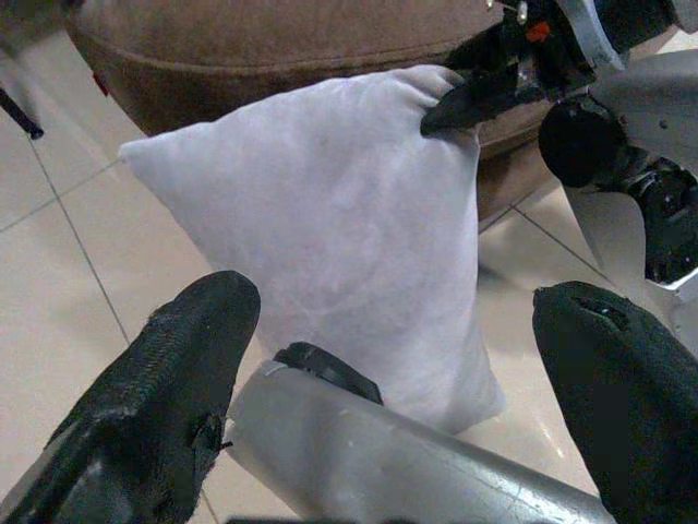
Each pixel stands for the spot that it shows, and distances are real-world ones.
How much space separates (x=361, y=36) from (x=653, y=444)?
1.053ft

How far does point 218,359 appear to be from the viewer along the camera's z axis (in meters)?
0.078

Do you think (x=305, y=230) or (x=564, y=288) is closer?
(x=564, y=288)

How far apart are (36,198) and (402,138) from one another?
0.782 meters

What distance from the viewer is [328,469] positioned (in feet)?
0.657

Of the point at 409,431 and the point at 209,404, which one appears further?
the point at 409,431

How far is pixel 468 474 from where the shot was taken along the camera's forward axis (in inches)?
6.51

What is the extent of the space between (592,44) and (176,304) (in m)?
0.235

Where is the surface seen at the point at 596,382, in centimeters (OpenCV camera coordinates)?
(4.3, 2.1, 7.9)

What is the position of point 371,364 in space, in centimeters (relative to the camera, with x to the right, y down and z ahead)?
(1.6, 8.8, 39.5)

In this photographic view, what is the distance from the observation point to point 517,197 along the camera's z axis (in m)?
0.635

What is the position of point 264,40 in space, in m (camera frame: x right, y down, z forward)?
(-0.067, -0.169, 0.331)

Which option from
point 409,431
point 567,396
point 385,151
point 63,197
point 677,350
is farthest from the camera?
point 63,197

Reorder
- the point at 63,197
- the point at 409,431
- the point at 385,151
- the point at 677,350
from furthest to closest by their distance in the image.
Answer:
the point at 63,197 → the point at 385,151 → the point at 409,431 → the point at 677,350

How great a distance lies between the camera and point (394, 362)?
0.401m

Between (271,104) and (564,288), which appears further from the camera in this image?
(271,104)

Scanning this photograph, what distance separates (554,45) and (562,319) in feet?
0.645

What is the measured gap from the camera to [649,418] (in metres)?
0.066

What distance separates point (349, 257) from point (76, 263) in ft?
1.924

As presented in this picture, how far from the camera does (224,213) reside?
328mm

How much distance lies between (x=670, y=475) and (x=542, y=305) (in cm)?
4.1

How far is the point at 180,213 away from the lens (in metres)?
0.349

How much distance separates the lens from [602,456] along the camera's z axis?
78 millimetres
